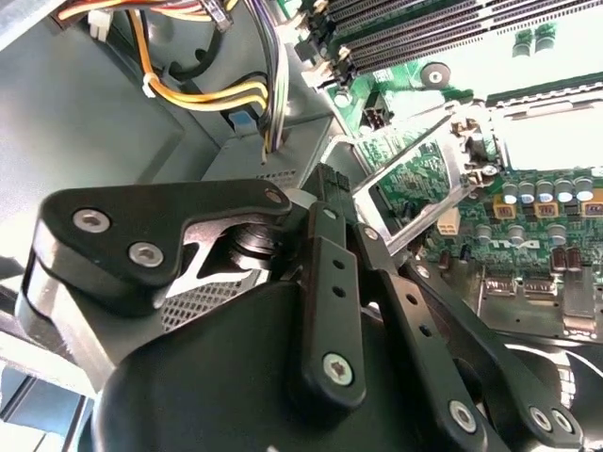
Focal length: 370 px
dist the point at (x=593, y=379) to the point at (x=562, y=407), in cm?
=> 12.4
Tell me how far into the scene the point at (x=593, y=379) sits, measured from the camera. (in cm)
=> 18.1
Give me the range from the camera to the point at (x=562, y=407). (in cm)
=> 9.0
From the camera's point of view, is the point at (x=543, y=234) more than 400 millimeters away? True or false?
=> false
